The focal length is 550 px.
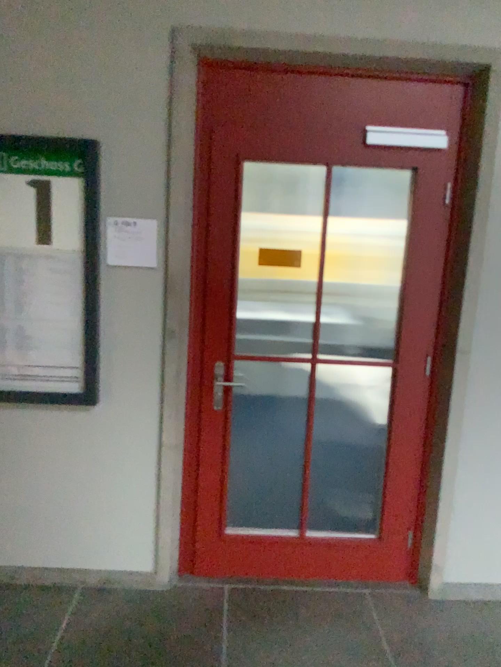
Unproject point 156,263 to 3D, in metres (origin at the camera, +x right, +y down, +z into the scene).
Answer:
(-0.40, -0.27, 2.36)

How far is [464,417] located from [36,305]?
1.96 meters

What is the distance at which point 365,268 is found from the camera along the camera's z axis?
2.44m

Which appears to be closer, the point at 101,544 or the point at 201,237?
the point at 201,237

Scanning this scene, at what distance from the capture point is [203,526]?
2635mm

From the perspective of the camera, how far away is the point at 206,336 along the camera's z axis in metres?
2.49

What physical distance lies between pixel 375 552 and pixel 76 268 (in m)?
1.95

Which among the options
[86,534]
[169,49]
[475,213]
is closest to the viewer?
[169,49]

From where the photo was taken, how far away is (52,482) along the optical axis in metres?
2.52

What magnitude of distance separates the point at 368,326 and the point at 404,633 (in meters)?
1.33

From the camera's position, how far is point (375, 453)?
2.62 meters

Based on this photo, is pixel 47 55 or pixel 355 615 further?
pixel 355 615

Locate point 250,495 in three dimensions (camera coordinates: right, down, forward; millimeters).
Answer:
(5, 802, 2615)

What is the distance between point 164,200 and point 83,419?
1.04 metres

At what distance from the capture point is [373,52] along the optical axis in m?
2.24

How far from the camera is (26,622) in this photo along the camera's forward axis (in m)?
2.29

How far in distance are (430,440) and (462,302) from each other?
66cm

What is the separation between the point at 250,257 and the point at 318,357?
0.54m

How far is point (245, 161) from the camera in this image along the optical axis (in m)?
2.37

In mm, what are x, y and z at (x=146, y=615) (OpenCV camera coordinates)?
(-445, 1246, 2375)

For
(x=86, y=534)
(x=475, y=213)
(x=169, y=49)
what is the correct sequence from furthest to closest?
(x=86, y=534) > (x=475, y=213) > (x=169, y=49)

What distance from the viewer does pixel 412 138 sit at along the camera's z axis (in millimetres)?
2385

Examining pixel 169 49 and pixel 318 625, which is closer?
pixel 169 49
